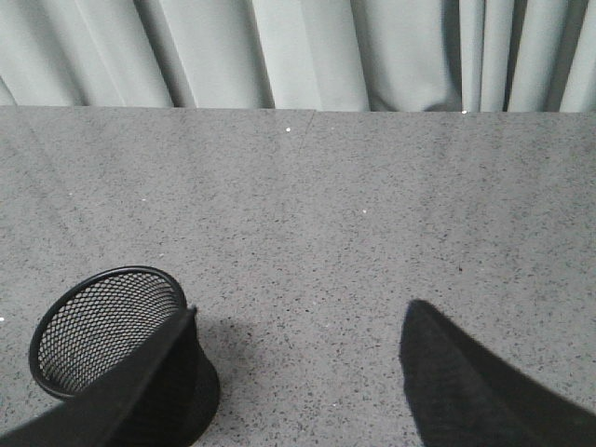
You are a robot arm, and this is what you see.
nearer item, pixel (x=16, y=20) vs pixel (x=571, y=430):
pixel (x=571, y=430)
nearer item, pixel (x=410, y=339) vs pixel (x=15, y=214):
pixel (x=410, y=339)
nearer item, pixel (x=304, y=374) vs pixel (x=577, y=68):
pixel (x=304, y=374)
real distance pixel (x=410, y=339) to pixel (x=23, y=79) (centimetres):
77.8
pixel (x=23, y=79) observed depth (centimetres):
69.9
